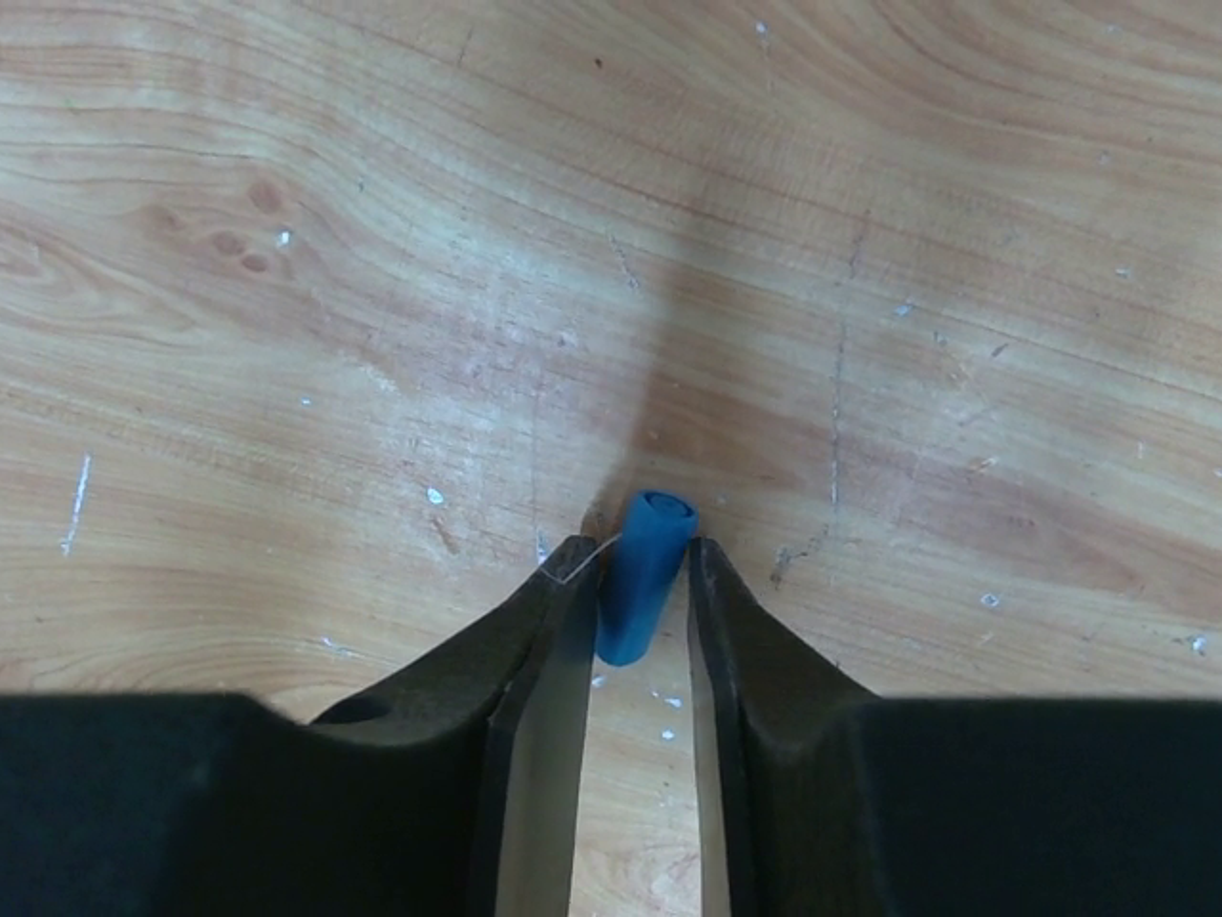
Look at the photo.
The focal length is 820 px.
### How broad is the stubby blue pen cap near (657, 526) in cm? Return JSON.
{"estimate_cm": 1.1}

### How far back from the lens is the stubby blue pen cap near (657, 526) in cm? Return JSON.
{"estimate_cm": 14.4}

